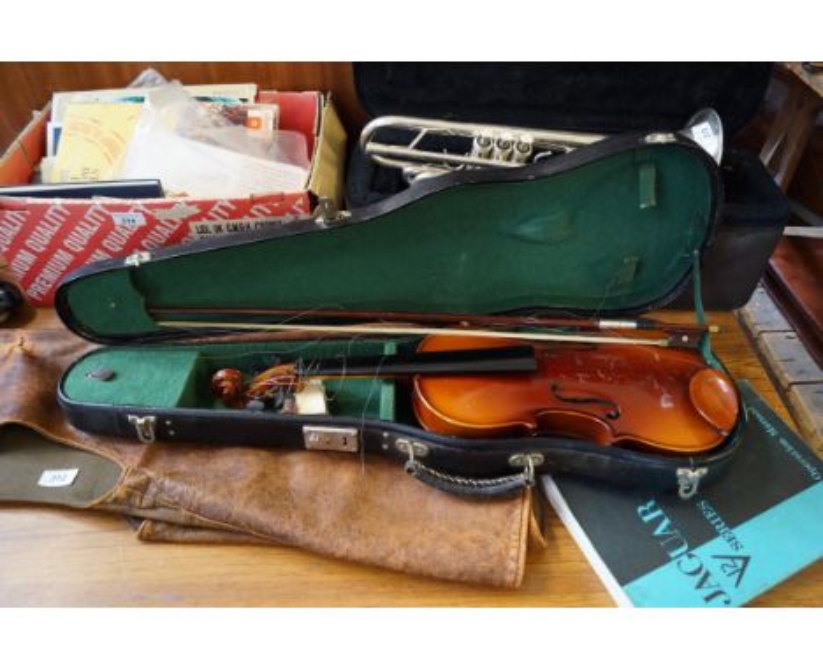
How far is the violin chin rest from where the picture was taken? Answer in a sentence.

It's about 89.1cm away.

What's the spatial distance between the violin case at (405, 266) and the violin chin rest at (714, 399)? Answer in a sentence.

I get 37.8cm.

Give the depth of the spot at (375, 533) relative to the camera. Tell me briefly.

About 87.6cm.

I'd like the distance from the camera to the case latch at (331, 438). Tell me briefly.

91.4cm, roughly.

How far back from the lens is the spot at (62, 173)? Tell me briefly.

110.2cm.

